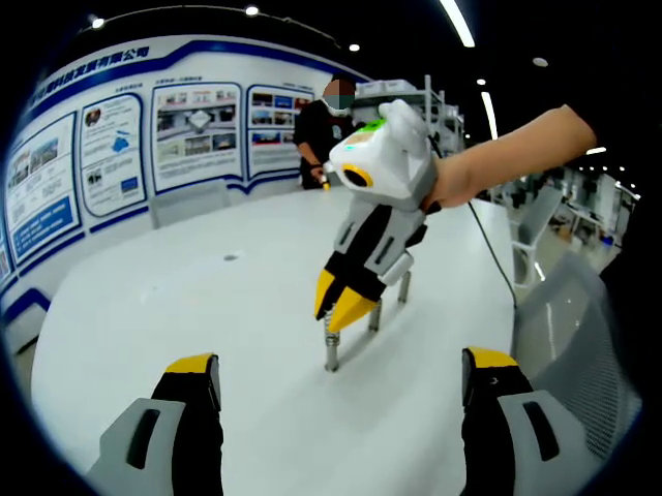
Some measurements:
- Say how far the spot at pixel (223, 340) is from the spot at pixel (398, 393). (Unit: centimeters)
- 24.6 cm.
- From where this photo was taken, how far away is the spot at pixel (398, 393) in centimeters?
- 20.7 cm.
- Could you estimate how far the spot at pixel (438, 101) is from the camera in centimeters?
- 200.2 cm.
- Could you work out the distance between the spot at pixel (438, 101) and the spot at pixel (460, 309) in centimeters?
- 276.8 cm.
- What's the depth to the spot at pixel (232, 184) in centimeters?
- 203.2 cm.
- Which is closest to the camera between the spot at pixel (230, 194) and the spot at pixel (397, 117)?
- The spot at pixel (397, 117).
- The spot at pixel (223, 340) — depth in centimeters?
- 27.1 cm.
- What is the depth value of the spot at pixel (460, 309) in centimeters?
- 33.3 cm.
